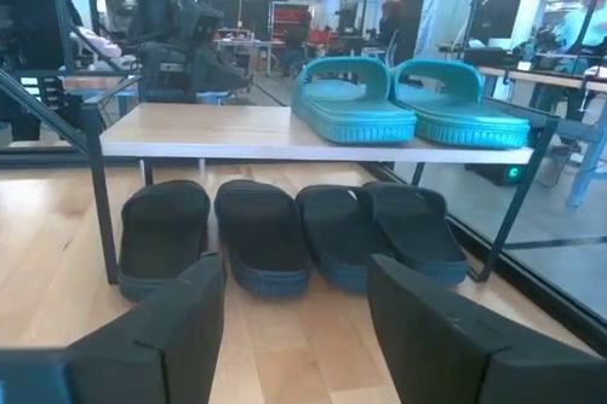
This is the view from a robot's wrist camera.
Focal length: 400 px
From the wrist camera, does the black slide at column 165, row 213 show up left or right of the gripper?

left

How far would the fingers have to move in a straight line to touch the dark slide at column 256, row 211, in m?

0.403

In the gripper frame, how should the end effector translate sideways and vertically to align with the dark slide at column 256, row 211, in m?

left by 0.015; down by 0.116

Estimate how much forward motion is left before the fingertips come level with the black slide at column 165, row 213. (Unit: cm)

34.4

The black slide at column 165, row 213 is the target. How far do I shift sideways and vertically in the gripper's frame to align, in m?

left by 0.123; down by 0.104

